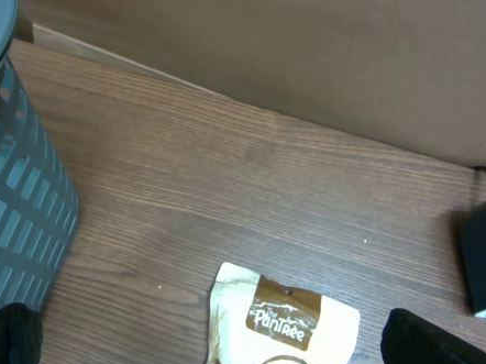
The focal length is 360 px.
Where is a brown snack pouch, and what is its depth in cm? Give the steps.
Position in the image: (284, 330)
Edges: (209, 328), (353, 350)
Size in pixels = sqrt((353 - 209)**2 + (350 - 328)**2) = 146 px
True size ~ 14.9 cm
Distance = focal length * true size / size in pixels = 360 * 14.9 / 146 = 36.7 cm
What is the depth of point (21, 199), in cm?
25.0
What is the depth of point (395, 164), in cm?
44.8
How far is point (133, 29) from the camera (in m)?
0.456
